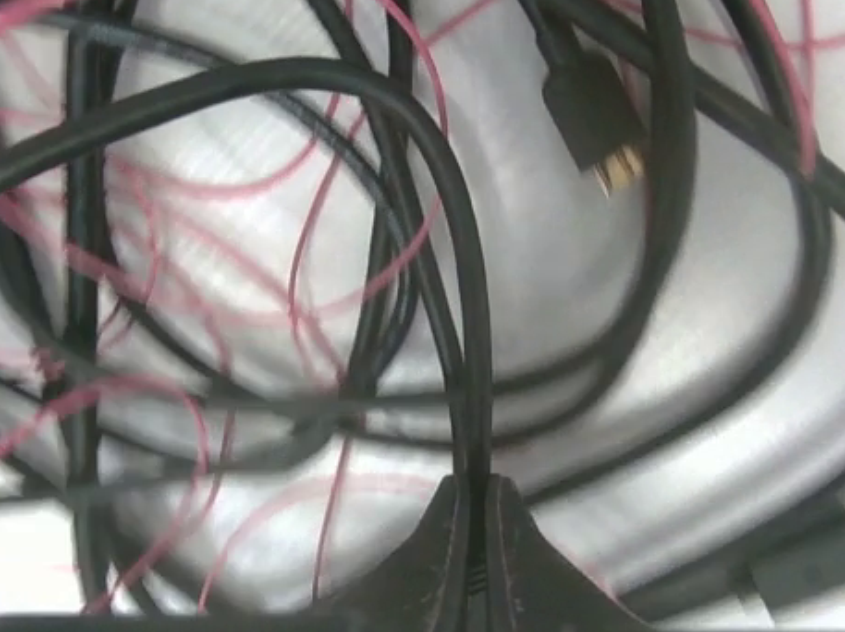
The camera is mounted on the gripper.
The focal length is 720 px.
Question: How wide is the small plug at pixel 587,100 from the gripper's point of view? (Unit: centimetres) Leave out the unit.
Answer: 1.5

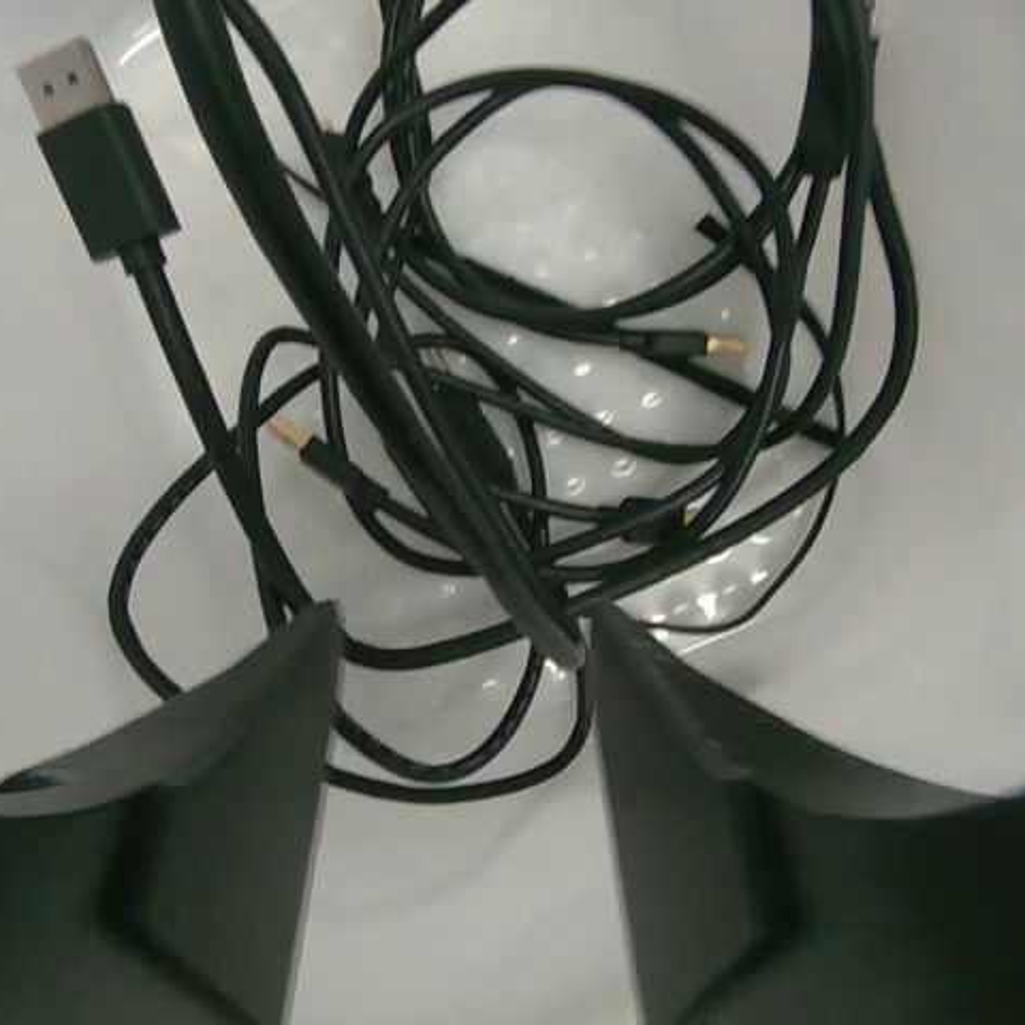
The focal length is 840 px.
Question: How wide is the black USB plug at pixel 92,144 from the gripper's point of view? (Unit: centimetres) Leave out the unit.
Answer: 2.0

